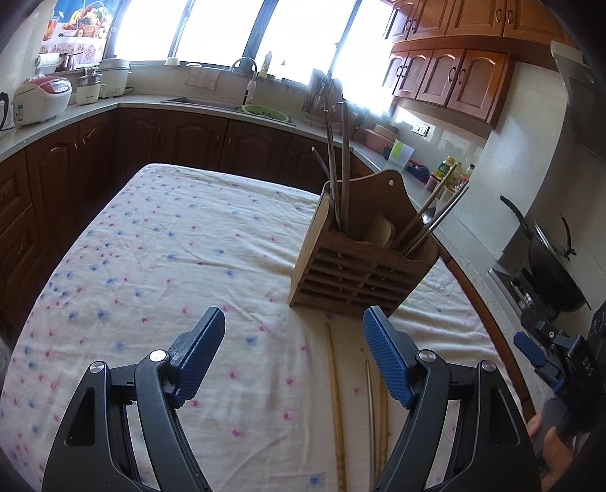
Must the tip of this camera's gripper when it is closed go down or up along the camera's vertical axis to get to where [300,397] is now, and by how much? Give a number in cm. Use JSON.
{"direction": "down", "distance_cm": 10.9}

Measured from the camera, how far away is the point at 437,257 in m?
0.234

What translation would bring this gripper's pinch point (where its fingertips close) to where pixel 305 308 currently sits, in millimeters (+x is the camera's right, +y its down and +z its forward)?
(17, 41, 157)

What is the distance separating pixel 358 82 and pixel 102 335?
2168 mm

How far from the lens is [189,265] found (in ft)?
0.915

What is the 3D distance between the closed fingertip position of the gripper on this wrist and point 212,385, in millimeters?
123

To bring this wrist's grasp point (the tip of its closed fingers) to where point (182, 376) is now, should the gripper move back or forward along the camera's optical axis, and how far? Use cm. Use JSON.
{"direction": "back", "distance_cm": 6.5}

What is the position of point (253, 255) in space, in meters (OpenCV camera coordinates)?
(-0.054, 0.010, 0.333)

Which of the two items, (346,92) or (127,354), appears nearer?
(127,354)

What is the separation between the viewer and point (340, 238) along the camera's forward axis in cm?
22.4

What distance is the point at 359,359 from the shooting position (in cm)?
24.8

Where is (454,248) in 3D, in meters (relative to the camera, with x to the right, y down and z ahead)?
(0.443, 0.001, 0.525)

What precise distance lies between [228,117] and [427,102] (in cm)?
111.7

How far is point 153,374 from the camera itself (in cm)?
6.1

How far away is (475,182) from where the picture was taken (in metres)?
0.741

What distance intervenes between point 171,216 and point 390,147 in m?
1.534

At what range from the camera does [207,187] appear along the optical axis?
448 mm

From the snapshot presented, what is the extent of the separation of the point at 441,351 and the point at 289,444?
27.3 centimetres

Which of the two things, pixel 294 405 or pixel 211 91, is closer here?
pixel 294 405

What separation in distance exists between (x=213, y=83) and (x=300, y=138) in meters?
0.856

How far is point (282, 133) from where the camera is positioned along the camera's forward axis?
114.7cm

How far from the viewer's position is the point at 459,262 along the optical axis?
0.504 meters

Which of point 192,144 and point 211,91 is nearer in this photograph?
point 192,144

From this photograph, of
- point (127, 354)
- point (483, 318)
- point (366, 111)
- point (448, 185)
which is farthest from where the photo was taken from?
point (366, 111)

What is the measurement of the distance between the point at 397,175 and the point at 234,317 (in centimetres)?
24.8

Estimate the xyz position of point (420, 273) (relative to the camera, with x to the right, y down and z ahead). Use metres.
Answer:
(0.153, 0.030, 0.246)

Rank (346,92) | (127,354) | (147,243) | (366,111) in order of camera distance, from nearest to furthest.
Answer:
1. (127,354)
2. (147,243)
3. (366,111)
4. (346,92)
